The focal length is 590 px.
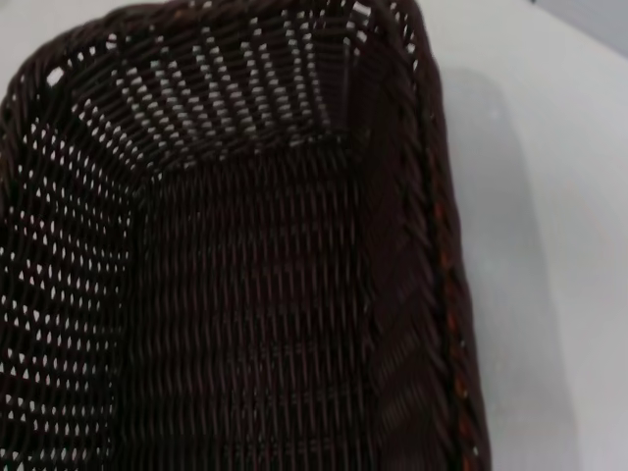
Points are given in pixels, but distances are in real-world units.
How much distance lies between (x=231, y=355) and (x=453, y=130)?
0.184m

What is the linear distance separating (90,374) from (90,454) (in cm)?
4.2

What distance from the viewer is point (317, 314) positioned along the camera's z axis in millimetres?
334

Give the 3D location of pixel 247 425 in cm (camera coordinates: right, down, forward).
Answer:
(-3.9, 10.0, 31.7)

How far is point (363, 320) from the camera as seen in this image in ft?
1.061

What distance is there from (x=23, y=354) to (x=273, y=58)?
20.1 centimetres

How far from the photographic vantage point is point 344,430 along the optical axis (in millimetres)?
305

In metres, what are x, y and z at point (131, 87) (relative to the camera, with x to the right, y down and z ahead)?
(-0.107, -0.085, 0.341)

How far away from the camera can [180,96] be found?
1.150 ft

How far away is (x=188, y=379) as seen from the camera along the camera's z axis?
0.335 m

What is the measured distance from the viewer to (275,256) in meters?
0.354

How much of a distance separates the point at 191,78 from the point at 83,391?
18.3 centimetres

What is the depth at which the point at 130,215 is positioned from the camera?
1.265 ft

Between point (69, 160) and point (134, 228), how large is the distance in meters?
0.063

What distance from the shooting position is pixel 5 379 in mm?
279

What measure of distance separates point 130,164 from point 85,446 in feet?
0.558

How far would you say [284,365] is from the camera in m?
0.326

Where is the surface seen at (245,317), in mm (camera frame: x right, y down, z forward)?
(-43, 46, 342)
